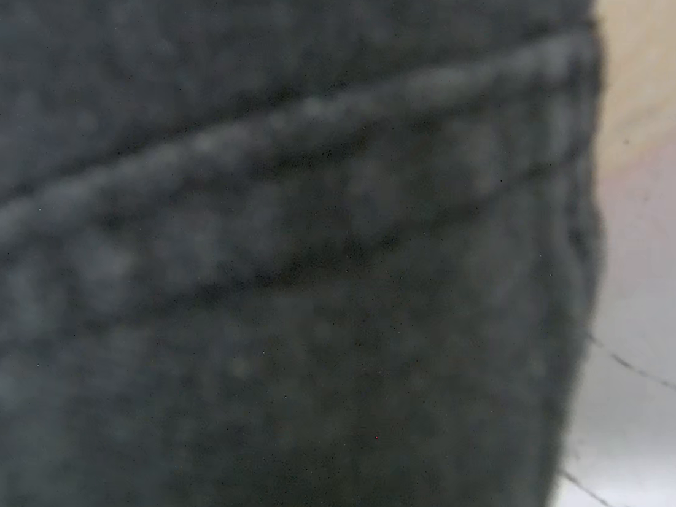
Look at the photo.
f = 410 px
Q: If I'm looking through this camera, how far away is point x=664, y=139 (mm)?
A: Close to 87 mm.
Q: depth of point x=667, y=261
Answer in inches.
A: 3.6 in from the camera.
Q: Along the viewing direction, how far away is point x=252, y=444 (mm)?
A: Its depth is about 86 mm.
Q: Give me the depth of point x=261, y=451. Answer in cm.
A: The camera is 8.6 cm from point x=261, y=451.
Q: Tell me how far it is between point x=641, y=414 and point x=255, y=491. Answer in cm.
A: It's about 8.2 cm.
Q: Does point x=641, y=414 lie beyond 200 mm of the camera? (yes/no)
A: No.
